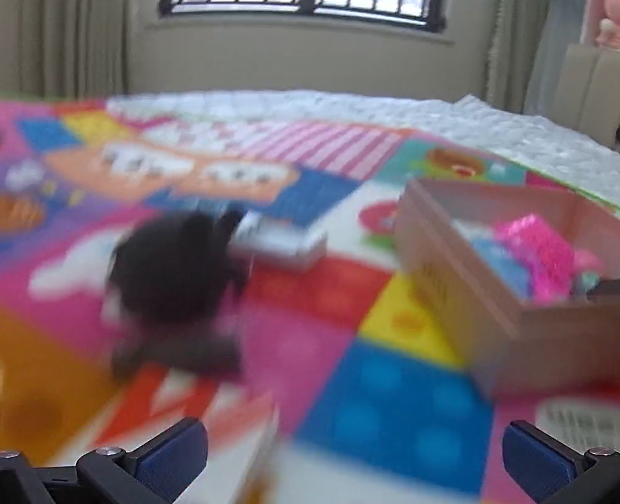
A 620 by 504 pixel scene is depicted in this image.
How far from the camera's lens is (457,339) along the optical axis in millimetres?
279

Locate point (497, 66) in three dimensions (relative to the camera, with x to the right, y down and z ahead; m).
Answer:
(0.930, -0.980, 2.100)

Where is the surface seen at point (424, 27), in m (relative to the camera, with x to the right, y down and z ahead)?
(0.559, -1.171, 2.127)

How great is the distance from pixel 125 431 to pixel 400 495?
134mm

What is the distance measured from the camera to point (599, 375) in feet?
0.809

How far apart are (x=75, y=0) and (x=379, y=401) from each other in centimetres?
208.6

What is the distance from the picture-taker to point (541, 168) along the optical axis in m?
0.760

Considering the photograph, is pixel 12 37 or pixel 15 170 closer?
pixel 15 170

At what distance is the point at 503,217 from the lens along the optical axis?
403 millimetres

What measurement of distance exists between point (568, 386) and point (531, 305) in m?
0.079

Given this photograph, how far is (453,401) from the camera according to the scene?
0.787ft

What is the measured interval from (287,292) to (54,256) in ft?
0.702

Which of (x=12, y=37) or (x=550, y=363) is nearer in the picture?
(x=550, y=363)

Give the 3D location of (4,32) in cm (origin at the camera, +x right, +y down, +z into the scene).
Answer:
(-131.4, -97.5, 148.6)

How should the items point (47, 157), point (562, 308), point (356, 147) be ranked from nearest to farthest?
1. point (562, 308)
2. point (47, 157)
3. point (356, 147)

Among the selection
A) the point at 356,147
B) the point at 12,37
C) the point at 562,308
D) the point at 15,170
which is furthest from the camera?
the point at 12,37

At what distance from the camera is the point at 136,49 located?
1.828 meters

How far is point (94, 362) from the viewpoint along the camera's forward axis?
253mm

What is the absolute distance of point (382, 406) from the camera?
0.770 ft

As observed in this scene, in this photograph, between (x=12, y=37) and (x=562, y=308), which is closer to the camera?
(x=562, y=308)

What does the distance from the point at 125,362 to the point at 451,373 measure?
0.626 ft

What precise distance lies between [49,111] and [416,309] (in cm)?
62.9

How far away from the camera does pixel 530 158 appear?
83.2cm
